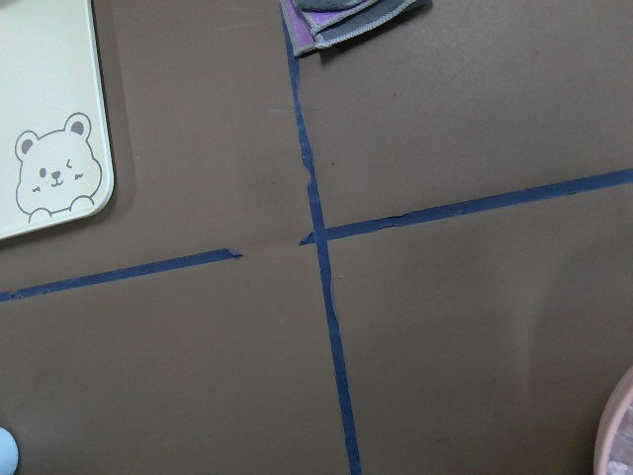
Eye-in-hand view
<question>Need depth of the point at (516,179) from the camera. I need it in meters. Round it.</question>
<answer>The point at (516,179) lies at roughly 0.34 m from the camera.</answer>
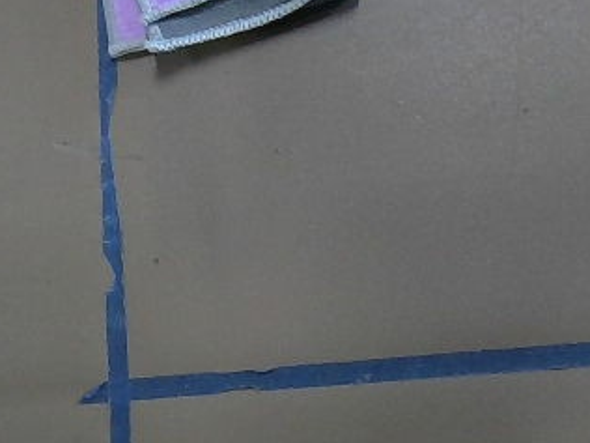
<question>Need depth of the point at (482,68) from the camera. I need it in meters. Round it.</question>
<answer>The point at (482,68) lies at roughly 0.38 m from the camera.</answer>
